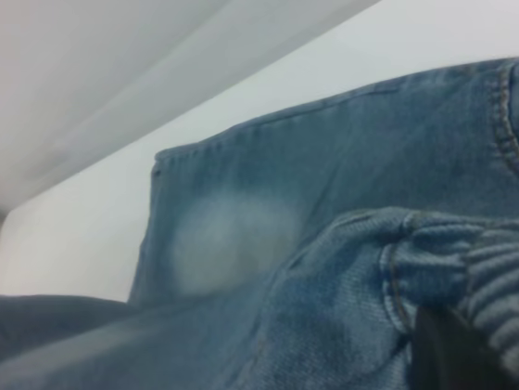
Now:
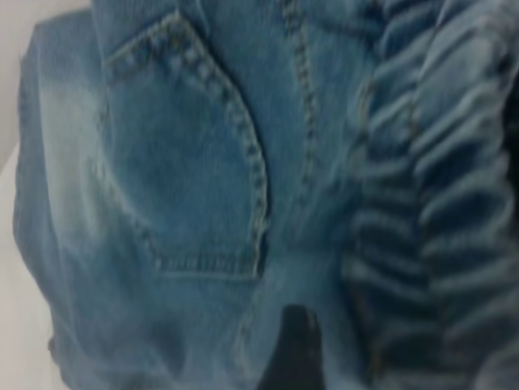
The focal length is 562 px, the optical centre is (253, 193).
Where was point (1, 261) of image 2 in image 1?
[72, 230]
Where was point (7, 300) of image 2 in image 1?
[62, 267]
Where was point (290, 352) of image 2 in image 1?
on the gripper
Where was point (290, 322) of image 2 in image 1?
on the gripper
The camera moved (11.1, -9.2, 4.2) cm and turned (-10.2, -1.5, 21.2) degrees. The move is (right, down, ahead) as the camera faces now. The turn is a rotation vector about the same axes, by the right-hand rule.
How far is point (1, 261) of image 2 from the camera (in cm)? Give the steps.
In image 1: (72, 230)
Lens distortion: small
With the camera's turn undone = (72, 230) rotated by (10.2, 1.5, -21.2) degrees = (96, 192)
Parallax in x = 96 - 1 = 95 px
Pixels from centre = 96 - 253 = -157 px
Depth = (focal length * move right - pixels from centre * move ahead) / parallax = (562 * 11.1 - (-157) * 4.2) / 95 = (6238.2 - (-659.4)) / 95 = 6897.6 / 95 = 72.6 cm
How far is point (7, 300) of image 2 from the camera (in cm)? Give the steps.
In image 1: (62, 267)
Lens distortion: small
With the camera's turn undone = (62, 267) rotated by (10.2, 1.5, -21.2) degrees = (102, 228)
Parallax in x = 102 - 7 = 95 px
Pixels from centre = 102 - 253 = -151 px
Depth = (focal length * move right - pixels from centre * move ahead) / parallax = (562 * 11.1 - (-151) * 4.2) / 95 = (6238.2 - (-634.2)) / 95 = 6872.4 / 95 = 72.3 cm
